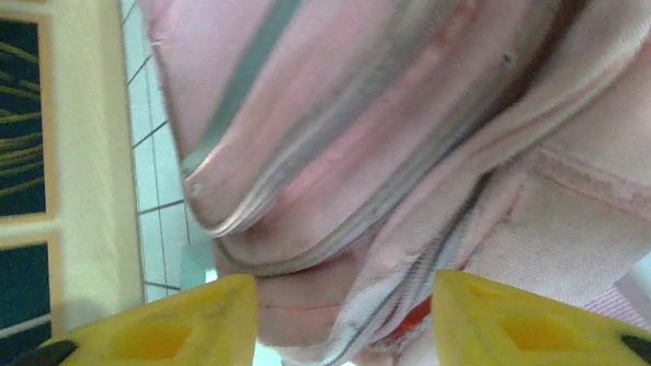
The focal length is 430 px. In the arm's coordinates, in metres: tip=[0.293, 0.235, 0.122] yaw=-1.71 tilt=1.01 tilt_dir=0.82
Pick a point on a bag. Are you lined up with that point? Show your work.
Bag: at (436, 82)
Where the gripper would land if it went straight down: (484, 258)
Error right in the image ≈ -0.016 m
Error up in the image ≈ 0.053 m
Image right, in the arm's axes = (cos(yaw), sin(yaw)) = (cos(-1.71), sin(-1.71)) = (-0.139, -0.990)
Image up, in the arm's axes = (-sin(yaw), cos(yaw)) = (0.990, -0.139)
Move = error right * image right + error up * image up = -0.016 * (-0.139, -0.990) + 0.053 * (0.990, -0.139) = (0.055, 0.008) m
Goal = tip + move = (0.293, 0.235) + (0.055, 0.008) = (0.348, 0.243) m
Distance to move = sqrt(0.055^2 + 0.008^2) = 0.056 m
Lined up (within 0.02 m)? 0.056 >= 0.02, so no
